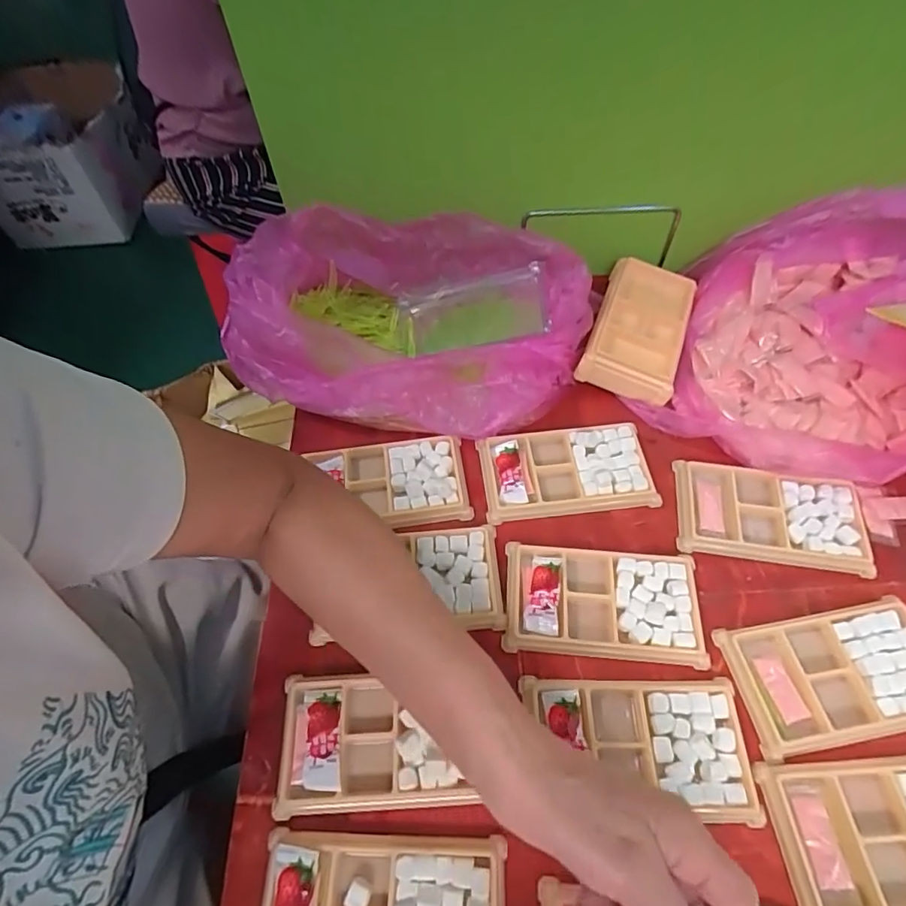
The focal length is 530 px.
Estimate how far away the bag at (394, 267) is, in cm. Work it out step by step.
Edge pixels: (224, 281), (592, 324)
Actual size: about 33.4 cm
Size in the image = sqrt((592 - 224)^2 + (324 - 281)^2) = 371 px
Depth = focal length * actual size / size in the image = 530 * 33.4 / 371 = 47.7 cm
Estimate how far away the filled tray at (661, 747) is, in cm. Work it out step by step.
Edge pixels: (523, 701), (735, 703)
Actual size: about 13.1 cm
Size in the image = sqrt((735 - 523)^2 + (703 - 701)^2) = 212 px
Depth = focal length * actual size / size in the image = 530 * 13.1 / 212 = 32.8 cm
